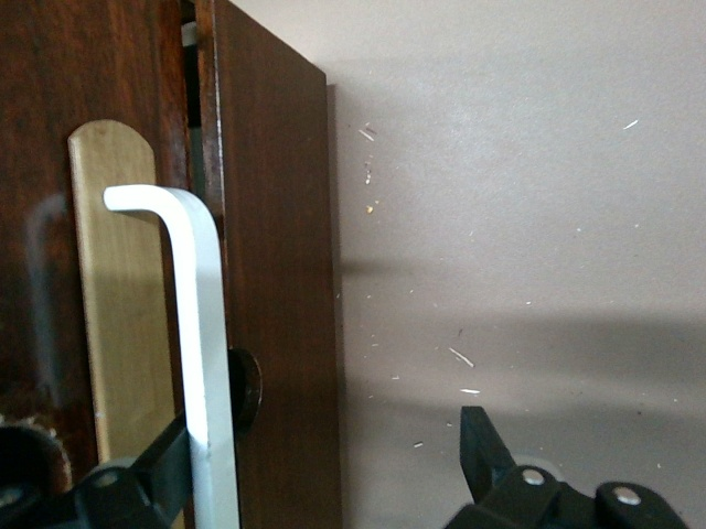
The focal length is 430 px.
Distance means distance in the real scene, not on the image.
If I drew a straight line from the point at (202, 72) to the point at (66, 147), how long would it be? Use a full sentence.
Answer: Measured in 3D, the distance from the point at (202, 72) to the point at (66, 147) is 0.060 m.
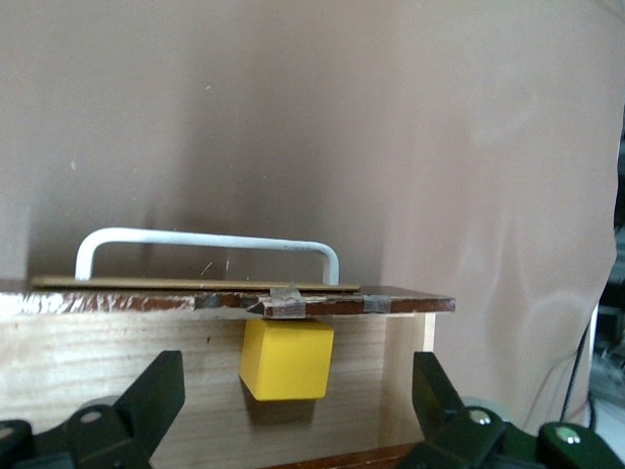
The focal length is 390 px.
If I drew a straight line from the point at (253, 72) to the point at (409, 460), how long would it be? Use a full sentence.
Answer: Measured in 3D, the distance from the point at (253, 72) to the point at (409, 460) is 0.404 m.
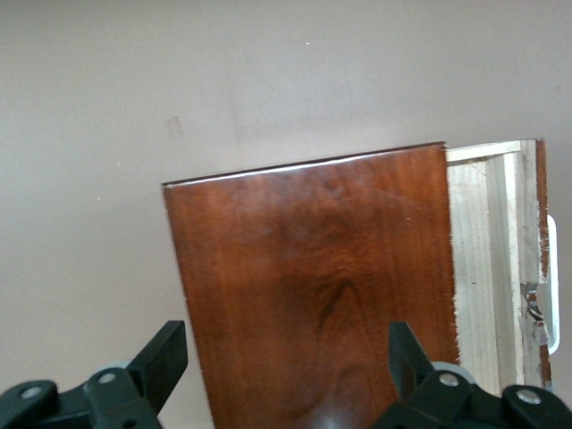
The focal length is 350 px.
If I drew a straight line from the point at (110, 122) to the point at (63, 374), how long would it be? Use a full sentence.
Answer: Measured in 3D, the distance from the point at (110, 122) to the point at (63, 374) is 0.449 m.
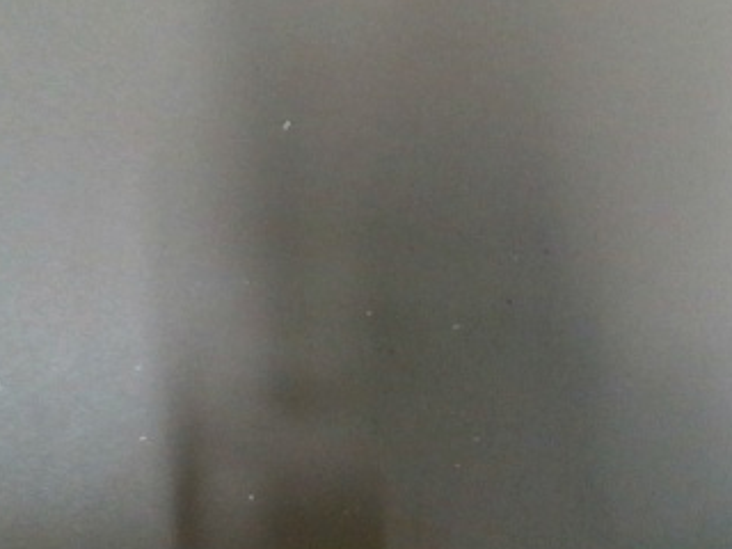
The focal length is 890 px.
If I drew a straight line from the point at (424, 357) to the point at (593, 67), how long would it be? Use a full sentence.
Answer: Measured in 3D, the distance from the point at (424, 357) to the point at (593, 67) is 0.145 m.
